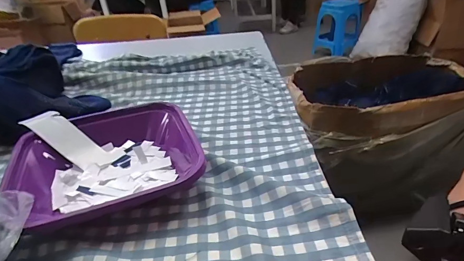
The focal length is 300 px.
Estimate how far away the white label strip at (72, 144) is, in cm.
35.3
